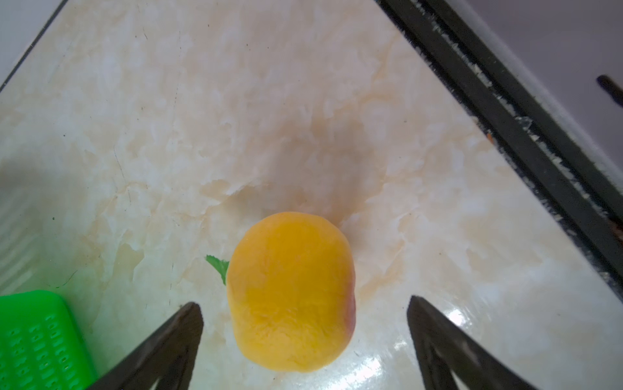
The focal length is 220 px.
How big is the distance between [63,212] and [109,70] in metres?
0.142

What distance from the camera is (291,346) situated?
0.097 meters

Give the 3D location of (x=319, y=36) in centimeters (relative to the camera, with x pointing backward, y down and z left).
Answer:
(-16.6, -10.7, -1.2)

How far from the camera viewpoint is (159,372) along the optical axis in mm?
70

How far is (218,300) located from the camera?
182 mm

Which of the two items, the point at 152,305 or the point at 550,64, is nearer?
the point at 550,64

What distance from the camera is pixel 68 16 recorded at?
222 millimetres

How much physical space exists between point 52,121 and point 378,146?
0.324 m

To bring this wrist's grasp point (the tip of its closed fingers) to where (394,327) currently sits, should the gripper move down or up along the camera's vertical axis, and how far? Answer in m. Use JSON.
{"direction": "down", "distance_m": 0.040}

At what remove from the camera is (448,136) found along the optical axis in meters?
0.148

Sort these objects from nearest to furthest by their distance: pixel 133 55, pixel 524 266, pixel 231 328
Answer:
pixel 524 266 < pixel 231 328 < pixel 133 55

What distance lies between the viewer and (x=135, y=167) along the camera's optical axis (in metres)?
0.201

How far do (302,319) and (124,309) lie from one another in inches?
8.07

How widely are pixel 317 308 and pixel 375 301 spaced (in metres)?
0.078

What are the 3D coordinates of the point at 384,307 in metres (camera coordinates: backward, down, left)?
(-0.155, 0.078, -0.057)

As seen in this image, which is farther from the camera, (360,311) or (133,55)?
(133,55)

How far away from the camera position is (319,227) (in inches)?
4.55

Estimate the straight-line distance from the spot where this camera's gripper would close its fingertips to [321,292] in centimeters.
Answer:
1.1

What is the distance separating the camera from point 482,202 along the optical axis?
0.144 meters

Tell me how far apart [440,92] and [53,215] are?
37.1 centimetres

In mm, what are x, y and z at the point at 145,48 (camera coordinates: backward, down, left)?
(-200, -119, 146)

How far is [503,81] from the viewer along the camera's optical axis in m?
0.148

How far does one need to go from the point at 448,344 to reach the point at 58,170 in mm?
343

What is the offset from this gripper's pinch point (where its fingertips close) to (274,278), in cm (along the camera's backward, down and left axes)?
(-0.4, -1.3, 1.4)

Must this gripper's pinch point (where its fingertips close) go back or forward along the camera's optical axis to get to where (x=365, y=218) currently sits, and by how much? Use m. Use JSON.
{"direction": "forward", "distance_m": 0.063}

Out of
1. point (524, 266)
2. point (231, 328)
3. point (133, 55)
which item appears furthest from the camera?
point (133, 55)

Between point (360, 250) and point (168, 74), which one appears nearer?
point (360, 250)
